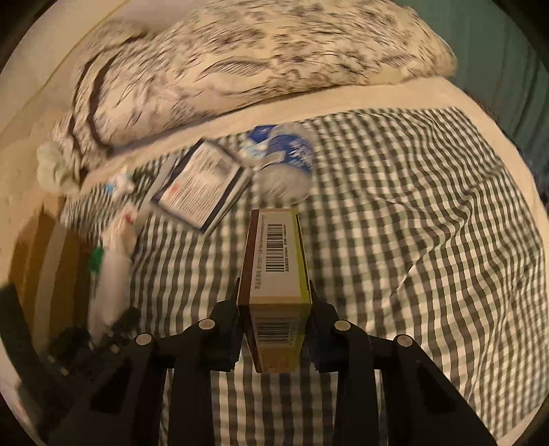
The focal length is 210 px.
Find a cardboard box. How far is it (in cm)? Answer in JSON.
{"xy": [273, 291], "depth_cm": 8.5}
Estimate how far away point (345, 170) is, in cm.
25.2
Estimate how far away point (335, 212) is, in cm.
23.3
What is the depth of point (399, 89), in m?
0.323
